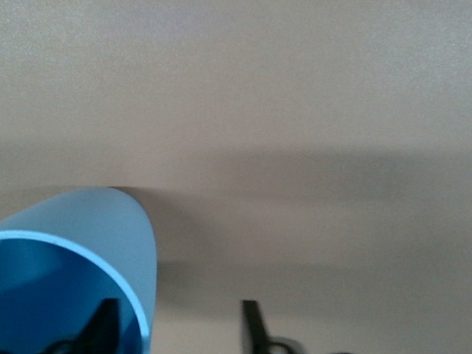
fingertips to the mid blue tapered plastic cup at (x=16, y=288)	0.08m
